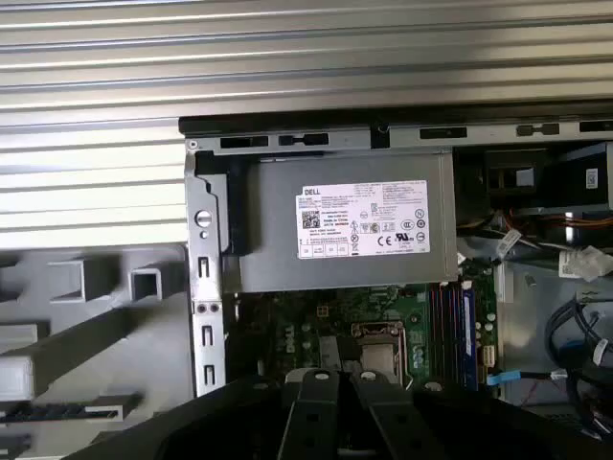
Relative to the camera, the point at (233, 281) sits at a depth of 0.221 m.
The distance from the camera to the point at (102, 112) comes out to 0.375 m.
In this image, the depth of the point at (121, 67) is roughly 0.373 m.
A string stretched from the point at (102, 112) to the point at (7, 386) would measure 0.258 m.
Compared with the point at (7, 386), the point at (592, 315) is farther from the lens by 0.148 m.
